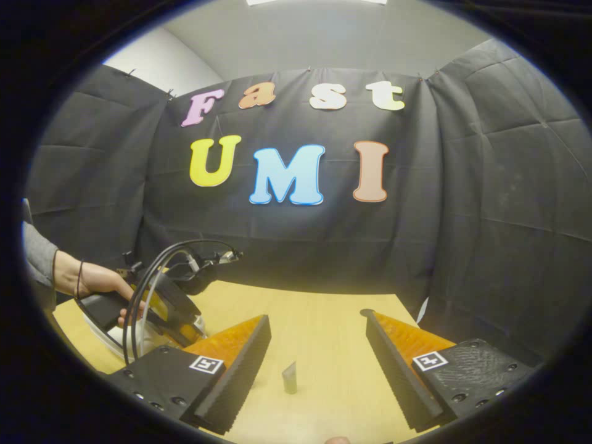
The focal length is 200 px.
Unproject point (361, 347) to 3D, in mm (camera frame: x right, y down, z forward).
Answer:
(153, 359, 381)

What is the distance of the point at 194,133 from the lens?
38.66 inches

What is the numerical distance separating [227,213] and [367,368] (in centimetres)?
91.5

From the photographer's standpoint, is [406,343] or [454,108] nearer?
[406,343]

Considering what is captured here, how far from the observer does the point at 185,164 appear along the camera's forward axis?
98.0 centimetres

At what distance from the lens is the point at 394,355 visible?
0.070 metres

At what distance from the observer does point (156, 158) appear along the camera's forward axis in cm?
101.7

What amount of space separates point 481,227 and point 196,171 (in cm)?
136.8

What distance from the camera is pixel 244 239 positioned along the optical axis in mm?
941

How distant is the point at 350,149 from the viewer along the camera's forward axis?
846mm

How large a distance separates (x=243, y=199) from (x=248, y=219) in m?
0.112

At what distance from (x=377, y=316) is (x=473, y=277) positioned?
0.701 metres

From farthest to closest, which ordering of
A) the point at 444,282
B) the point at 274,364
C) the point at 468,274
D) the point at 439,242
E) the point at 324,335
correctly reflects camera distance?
the point at 439,242, the point at 444,282, the point at 468,274, the point at 324,335, the point at 274,364

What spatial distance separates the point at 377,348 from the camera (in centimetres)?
9.8

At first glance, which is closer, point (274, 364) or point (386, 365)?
point (386, 365)

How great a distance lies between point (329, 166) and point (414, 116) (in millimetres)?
583

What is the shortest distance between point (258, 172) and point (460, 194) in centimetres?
93.5

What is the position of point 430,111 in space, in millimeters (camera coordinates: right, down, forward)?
(697, -695, 718)

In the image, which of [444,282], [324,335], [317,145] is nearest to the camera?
[324,335]

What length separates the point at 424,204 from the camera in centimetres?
76.5

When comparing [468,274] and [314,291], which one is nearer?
[468,274]

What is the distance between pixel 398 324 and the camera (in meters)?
0.106

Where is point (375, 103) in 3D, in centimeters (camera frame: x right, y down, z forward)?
(39.9, -72.5, 80.5)
